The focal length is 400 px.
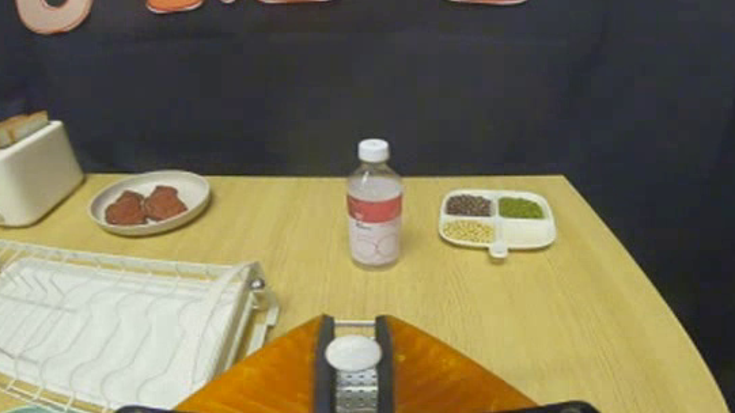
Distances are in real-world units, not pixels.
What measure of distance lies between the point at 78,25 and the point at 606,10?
992 mm

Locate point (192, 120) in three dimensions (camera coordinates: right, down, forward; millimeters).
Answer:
(-317, -155, 665)

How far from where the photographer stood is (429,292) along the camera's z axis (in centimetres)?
45.3

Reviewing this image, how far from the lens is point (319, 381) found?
0.10m

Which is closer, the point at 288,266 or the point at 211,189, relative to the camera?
the point at 288,266

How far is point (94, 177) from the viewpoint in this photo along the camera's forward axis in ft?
2.11

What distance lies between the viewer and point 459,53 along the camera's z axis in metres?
0.62

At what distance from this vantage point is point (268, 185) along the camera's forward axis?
0.66 meters

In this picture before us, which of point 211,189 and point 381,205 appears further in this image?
point 211,189

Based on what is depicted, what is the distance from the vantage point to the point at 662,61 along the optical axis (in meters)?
0.59

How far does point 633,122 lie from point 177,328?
838mm

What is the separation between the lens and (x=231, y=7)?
573 millimetres

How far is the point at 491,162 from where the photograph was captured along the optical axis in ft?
2.31

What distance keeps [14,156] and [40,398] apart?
0.40m

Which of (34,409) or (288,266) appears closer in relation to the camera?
(34,409)

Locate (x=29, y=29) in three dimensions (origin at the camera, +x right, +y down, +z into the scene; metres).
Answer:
(-0.704, -0.365, 0.550)

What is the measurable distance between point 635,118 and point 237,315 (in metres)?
0.78
